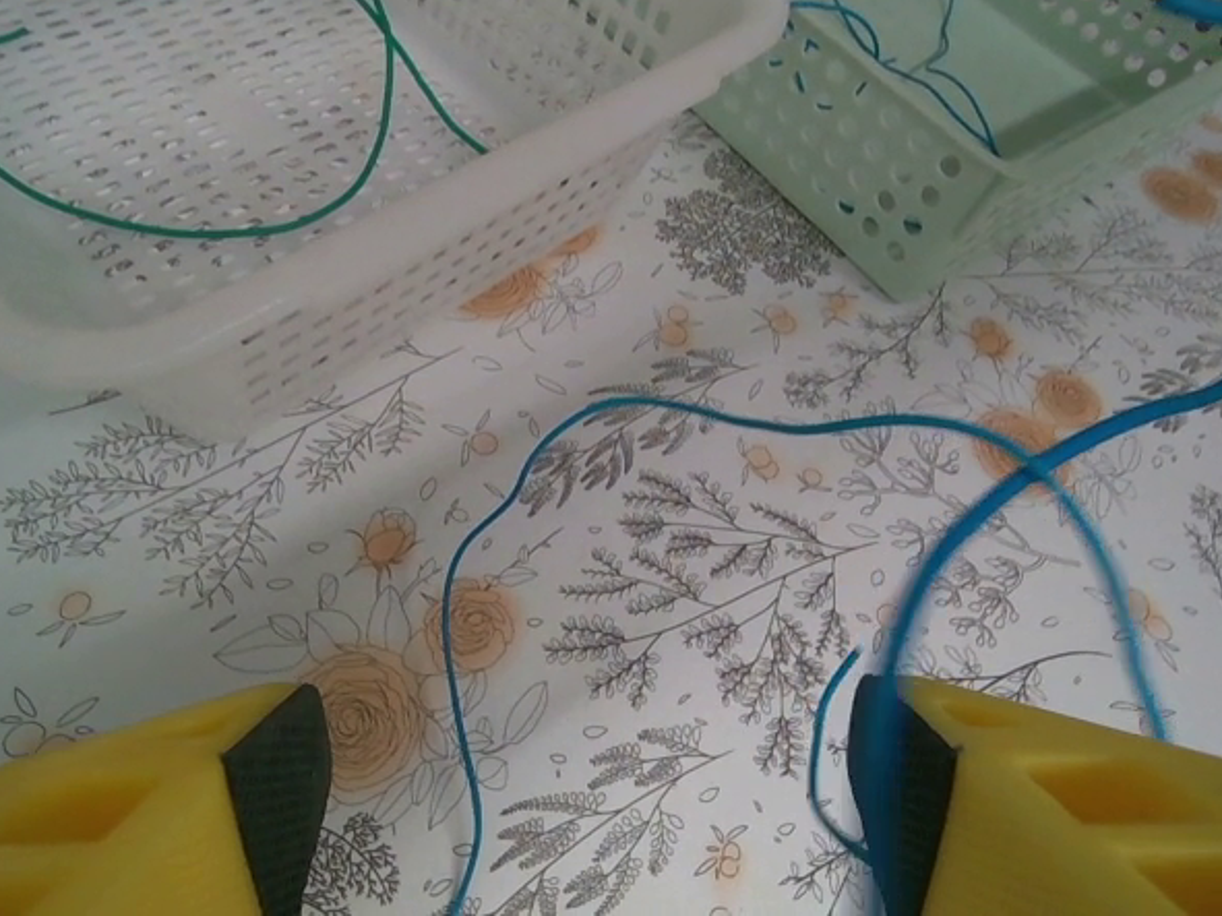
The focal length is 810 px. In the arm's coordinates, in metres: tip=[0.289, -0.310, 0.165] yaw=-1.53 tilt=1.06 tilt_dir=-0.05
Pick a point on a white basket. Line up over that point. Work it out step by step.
White basket: at (220, 104)
Going straight down, the gripper lands at: (504, 857)
Gap right in the image: about -0.137 m
Gap up in the image: about 0.281 m
Image right, in the arm's axes = (cos(yaw), sin(yaw)) = (cos(-1.53), sin(-1.53)) = (0.041, -0.999)
Image up, in the arm's axes = (-sin(yaw), cos(yaw)) = (0.999, 0.041)
Move = gap right * image right + gap up * image up = -0.137 * (0.041, -0.999) + 0.281 * (0.999, 0.041) = (0.275, 0.148) m
Target = tip + move = (0.289, -0.310) + (0.275, 0.148) = (0.564, -0.162) m
Distance to move = sqrt(0.275^2 + 0.148^2) = 0.312 m
Already lined up (within 0.02 m)? 0.312 >= 0.02, so no
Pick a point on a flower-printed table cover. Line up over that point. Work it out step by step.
Flower-printed table cover: at (660, 611)
Going straight down, the gripper lands at: (504, 857)
Gap right in the image: about 0.046 m
Gap up in the image: about 0.070 m
Image right, in the arm's axes = (cos(yaw), sin(yaw)) = (cos(-1.53), sin(-1.53)) = (0.041, -0.999)
Image up, in the arm's axes = (-sin(yaw), cos(yaw)) = (0.999, 0.041)
Move = gap right * image right + gap up * image up = 0.046 * (0.041, -0.999) + 0.070 * (0.999, 0.041) = (0.072, -0.043) m
Target = tip + move = (0.289, -0.310) + (0.072, -0.043) = (0.361, -0.353) m
Distance to move = sqrt(0.072^2 + (-0.043)^2) = 0.084 m
Already lined up (within 0.02 m)? 0.084 >= 0.02, so no
